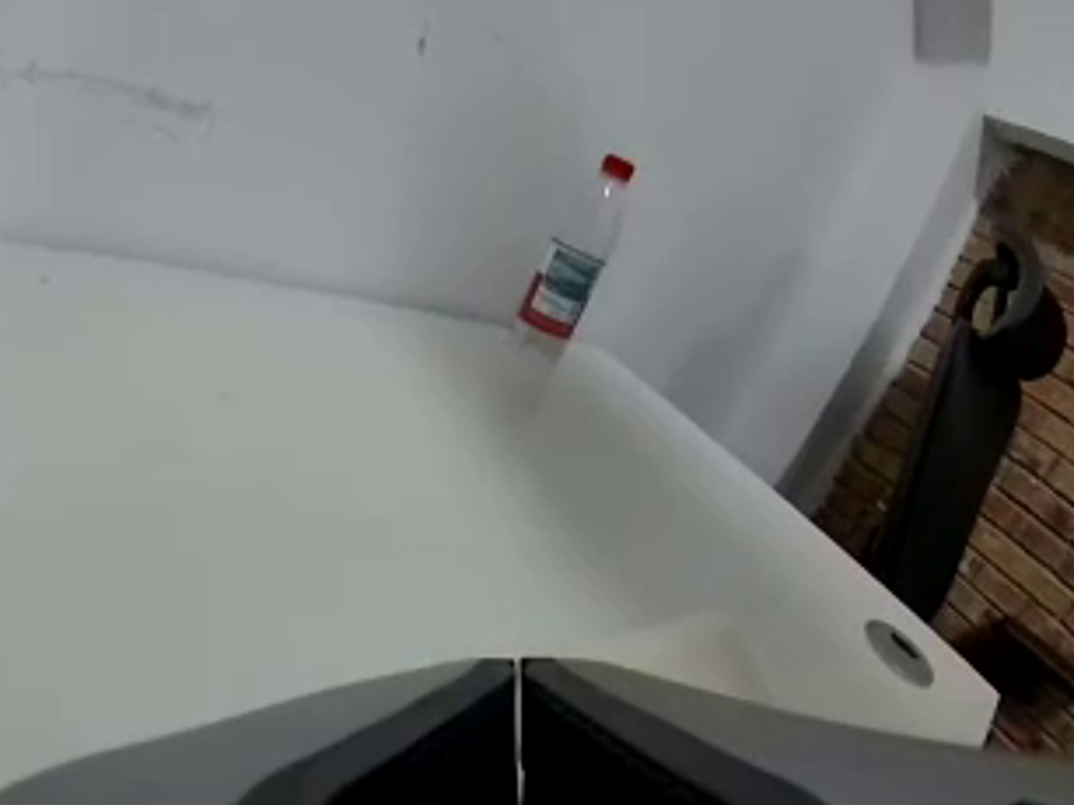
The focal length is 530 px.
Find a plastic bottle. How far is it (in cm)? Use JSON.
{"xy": [578, 250], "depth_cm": 52.1}
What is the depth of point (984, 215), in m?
0.85
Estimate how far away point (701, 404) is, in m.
0.97
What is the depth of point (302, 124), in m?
0.43
